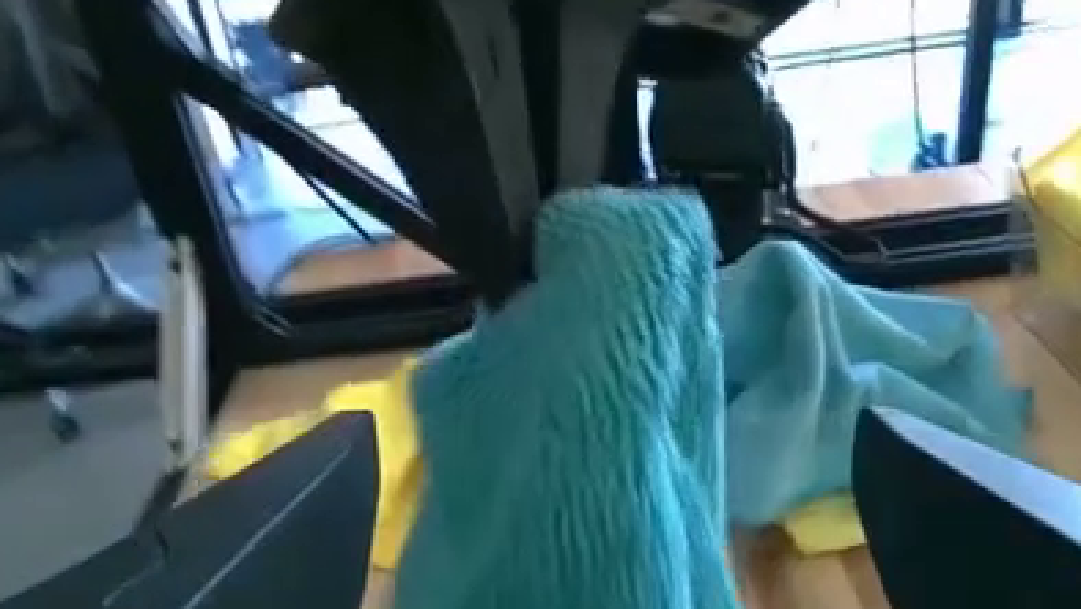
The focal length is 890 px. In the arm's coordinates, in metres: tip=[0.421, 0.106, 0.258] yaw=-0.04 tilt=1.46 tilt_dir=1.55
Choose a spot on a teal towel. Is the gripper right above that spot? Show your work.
Teal towel: pixel (594, 484)
Going straight down, the gripper lands at: (645, 569)
Error right in the image ≈ -0.005 m
Error up in the image ≈ 0.009 m
Image right, in the arm's axes = (cos(yaw), sin(yaw)) = (cos(-0.04), sin(-0.04)) = (0.999, -0.040)
Image up, in the arm's axes = (-sin(yaw), cos(yaw)) = (0.040, 0.999)
Move = error right × image right + error up × image up = -0.005 × (0.999, -0.040) + 0.009 × (0.040, 0.999) = (-0.005, 0.009) m
New position = tip + move = (0.421, 0.106) + (-0.005, 0.009) = (0.416, 0.115) m
Distance to move = √((-0.005)² + 0.009²) = 0.010 m
Lined up (within 0.02 m)? 0.010 < 0.02, so yes
